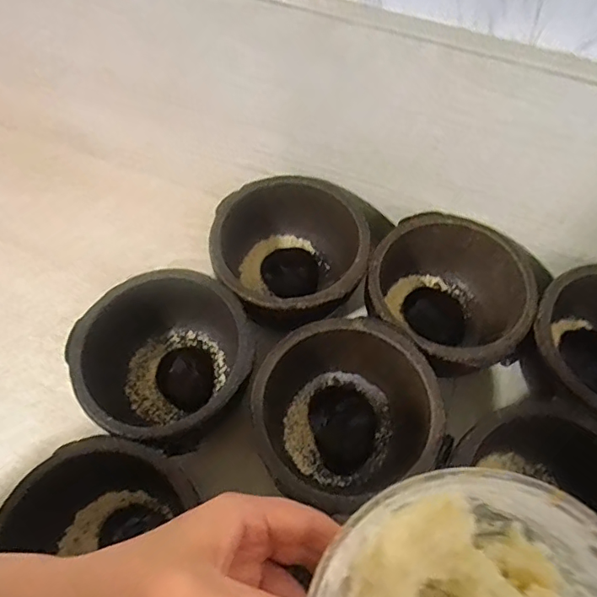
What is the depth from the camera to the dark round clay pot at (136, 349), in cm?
45.4
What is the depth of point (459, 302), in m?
0.445
